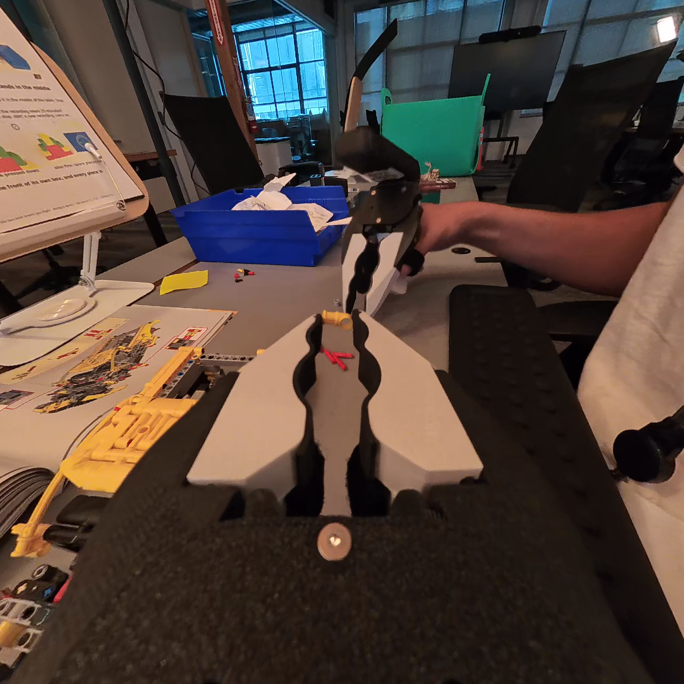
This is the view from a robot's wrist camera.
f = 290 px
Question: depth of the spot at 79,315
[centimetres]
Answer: The camera is 43.4 cm from the spot at 79,315.

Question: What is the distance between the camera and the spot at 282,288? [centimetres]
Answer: Somewhere near 47.1 cm.

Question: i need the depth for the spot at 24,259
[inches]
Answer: Roughly 105.6 in.

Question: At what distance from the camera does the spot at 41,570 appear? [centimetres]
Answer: The spot at 41,570 sits about 15.7 cm away.

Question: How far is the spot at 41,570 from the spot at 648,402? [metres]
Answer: Around 0.400 m.

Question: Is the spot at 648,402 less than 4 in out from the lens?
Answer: No

